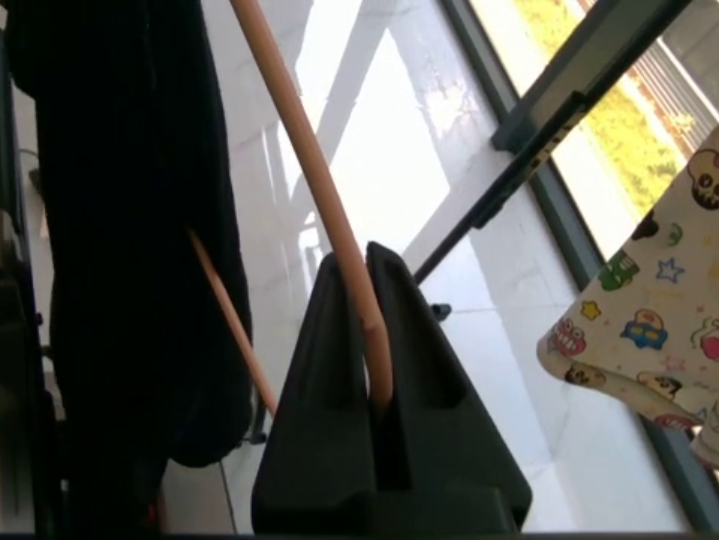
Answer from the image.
(1) Camera-to-spot at pixel (670,317) range? I need it in cm.
Solution: 55.6
(2) Which is nearer to the camera, would you say: the spot at pixel (710,510) or the spot at pixel (700,410)?
Solution: spot at pixel (700,410)
(3) Compute the depth of the spot at pixel (532,438) in camera coordinates. I need it in cm.
Solution: 133.7
(4) How far into the scene is the spot at pixel (592,344), counting from the camera? I need it in cm.
Solution: 63.3
(5) The spot at pixel (695,242) — depth? I need it in cm.
Solution: 49.3
(6) Distance, the spot at pixel (532,210) to the spot at pixel (700,410)? I need it in cm.
Solution: 116.7
